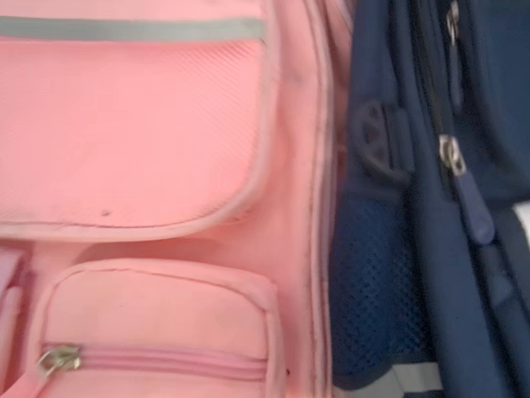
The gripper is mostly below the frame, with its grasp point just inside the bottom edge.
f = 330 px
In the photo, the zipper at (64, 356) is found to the left of the gripper.
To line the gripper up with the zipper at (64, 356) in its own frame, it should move 10.6cm to the left and 3.5cm down.
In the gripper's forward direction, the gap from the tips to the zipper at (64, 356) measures 4.1cm.
